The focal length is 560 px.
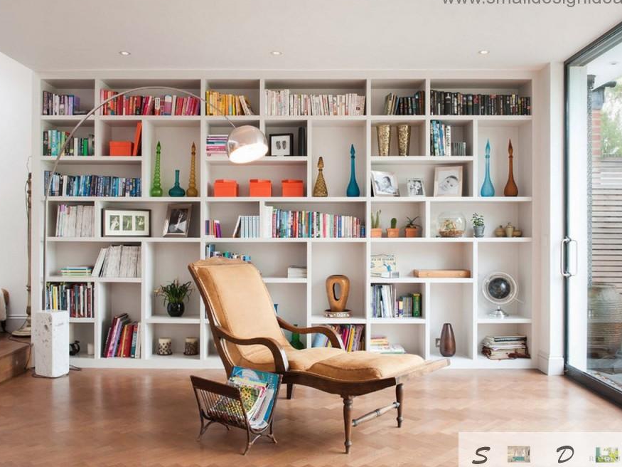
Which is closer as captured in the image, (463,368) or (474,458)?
(474,458)

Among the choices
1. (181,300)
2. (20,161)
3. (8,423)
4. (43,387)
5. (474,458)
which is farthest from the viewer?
(20,161)

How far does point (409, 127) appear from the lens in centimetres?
514

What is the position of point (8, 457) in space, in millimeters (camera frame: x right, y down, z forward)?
(-1577, 1167, 2926)

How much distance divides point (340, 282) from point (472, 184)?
1467 mm

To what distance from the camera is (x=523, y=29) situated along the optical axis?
398cm

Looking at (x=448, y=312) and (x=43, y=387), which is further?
(x=448, y=312)

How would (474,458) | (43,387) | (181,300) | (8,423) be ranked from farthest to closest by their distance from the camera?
(181,300) → (43,387) → (8,423) → (474,458)

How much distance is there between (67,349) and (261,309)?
1967 millimetres

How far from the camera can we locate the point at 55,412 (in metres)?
3.68

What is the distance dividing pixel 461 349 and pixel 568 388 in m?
1.09

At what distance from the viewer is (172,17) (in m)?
3.78

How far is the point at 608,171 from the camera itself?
13.1 feet

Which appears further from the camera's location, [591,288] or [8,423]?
[591,288]

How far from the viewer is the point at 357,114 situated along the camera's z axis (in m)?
5.03

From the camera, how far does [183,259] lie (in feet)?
17.3

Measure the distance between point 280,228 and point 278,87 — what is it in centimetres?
136

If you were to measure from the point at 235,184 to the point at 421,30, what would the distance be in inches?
81.2

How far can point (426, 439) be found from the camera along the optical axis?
10.5 ft

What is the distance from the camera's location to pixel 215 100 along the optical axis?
5023mm

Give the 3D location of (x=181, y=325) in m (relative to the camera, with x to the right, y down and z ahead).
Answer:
(-1.22, 0.87, 5.31)

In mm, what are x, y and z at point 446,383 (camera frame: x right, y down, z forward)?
(1082, 1193, 4486)

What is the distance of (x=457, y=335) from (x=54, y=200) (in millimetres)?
3875
